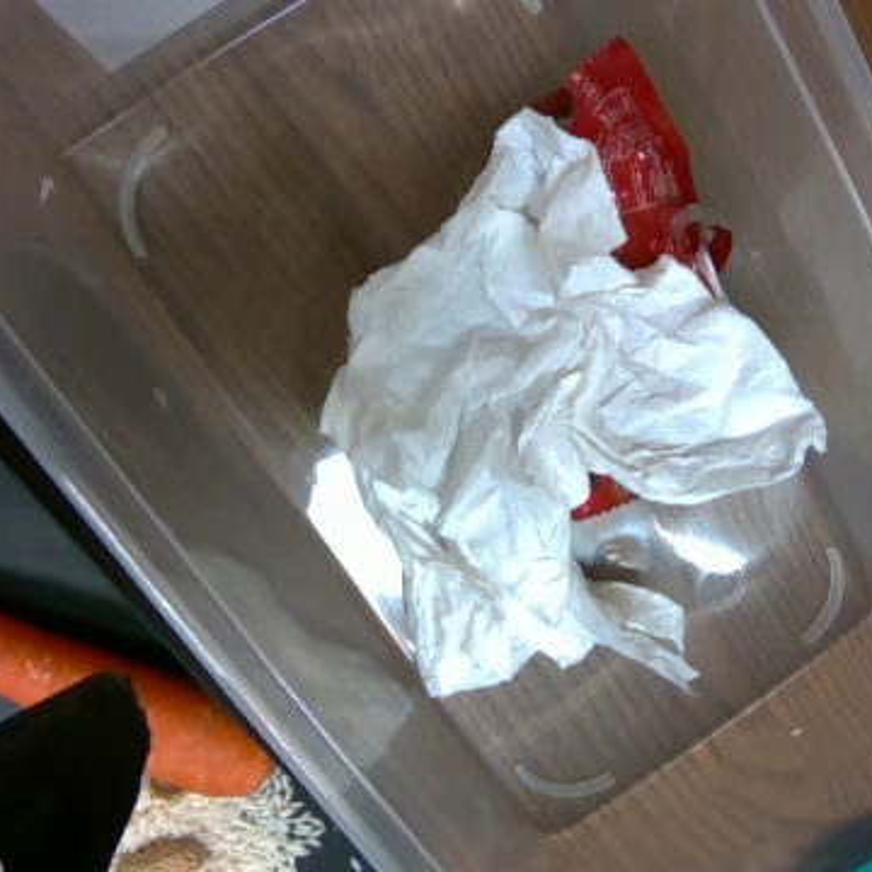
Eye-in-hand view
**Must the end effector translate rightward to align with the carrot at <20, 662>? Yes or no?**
No

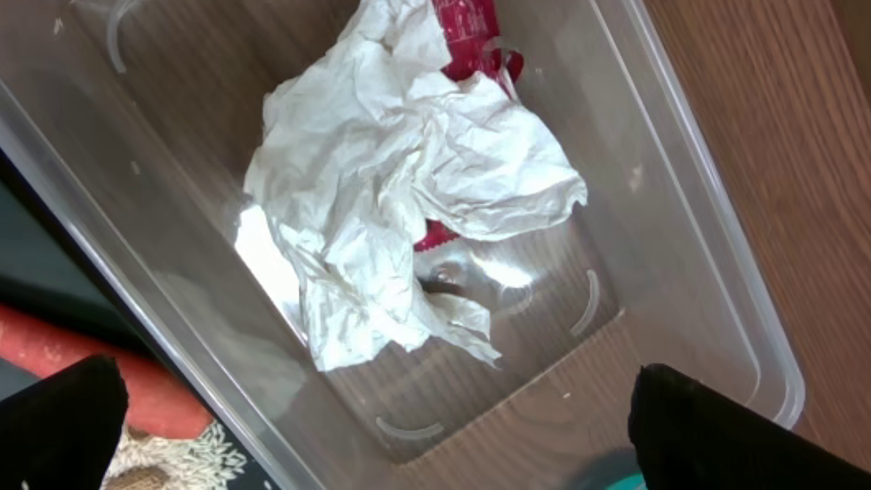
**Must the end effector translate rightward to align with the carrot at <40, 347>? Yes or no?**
No

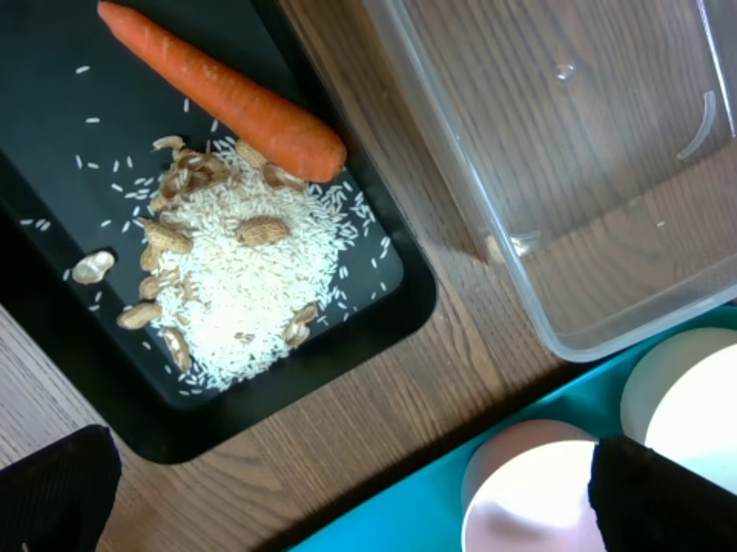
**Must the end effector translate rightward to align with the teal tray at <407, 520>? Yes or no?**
Yes

